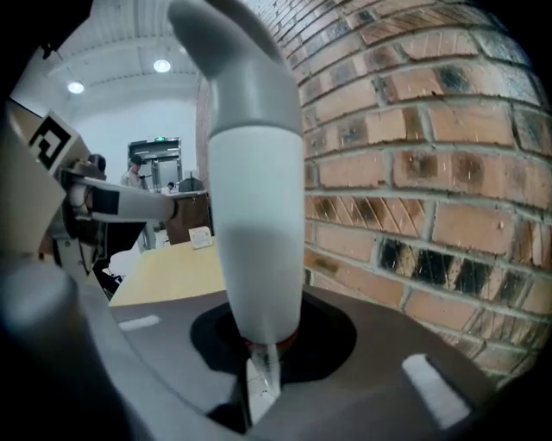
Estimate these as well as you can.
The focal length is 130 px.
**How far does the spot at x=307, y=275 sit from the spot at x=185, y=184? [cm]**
265.0 centimetres

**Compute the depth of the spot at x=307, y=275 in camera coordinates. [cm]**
30.2 centimetres

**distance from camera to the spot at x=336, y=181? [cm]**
20.2 centimetres

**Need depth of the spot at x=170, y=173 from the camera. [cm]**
361.2 centimetres

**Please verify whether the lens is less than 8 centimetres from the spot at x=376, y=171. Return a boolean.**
false

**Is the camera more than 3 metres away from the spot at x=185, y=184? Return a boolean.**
false

